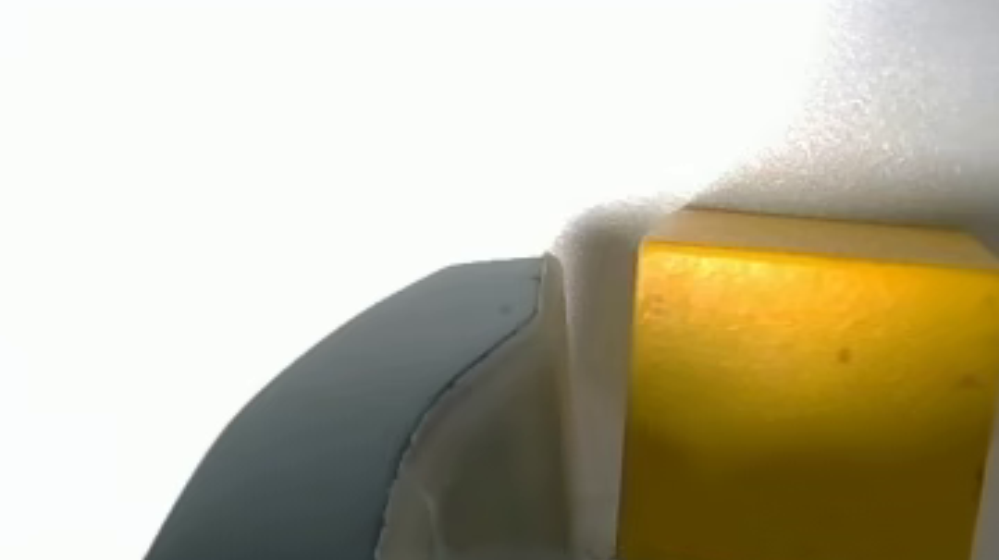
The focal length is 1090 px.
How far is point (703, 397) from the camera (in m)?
0.124
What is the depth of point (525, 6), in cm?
15.5
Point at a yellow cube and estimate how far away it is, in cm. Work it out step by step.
Location: (817, 367)
Edge pixels: (631, 393), (991, 426)
Size in the image = sqrt((991 - 631)^2 + (426 - 393)^2) = 362 px
True size: about 4.0 cm
Depth = focal length * true size / size in the image = 1090 * 4.0 / 362 = 12.0 cm
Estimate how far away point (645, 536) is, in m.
0.127
